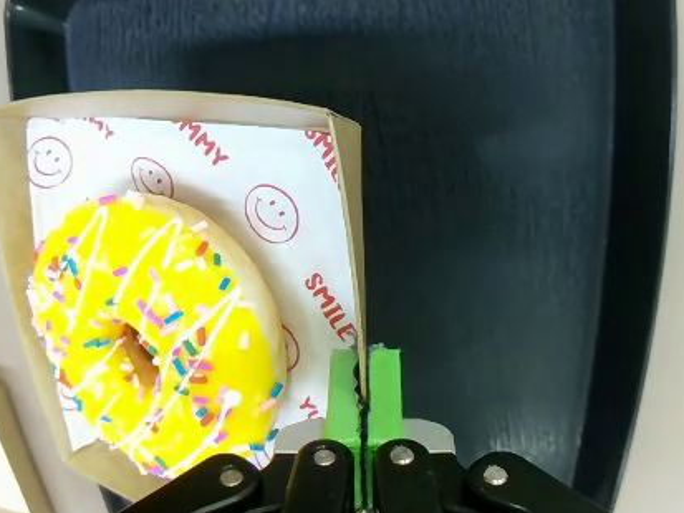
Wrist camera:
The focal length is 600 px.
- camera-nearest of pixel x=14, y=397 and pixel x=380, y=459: Pixel x=380, y=459.
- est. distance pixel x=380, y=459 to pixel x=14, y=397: 33 cm.
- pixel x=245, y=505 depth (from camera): 10 cm.
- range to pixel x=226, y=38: 24 cm.
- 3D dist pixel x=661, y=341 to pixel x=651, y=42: 15 cm.
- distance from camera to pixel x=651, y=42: 21 cm.
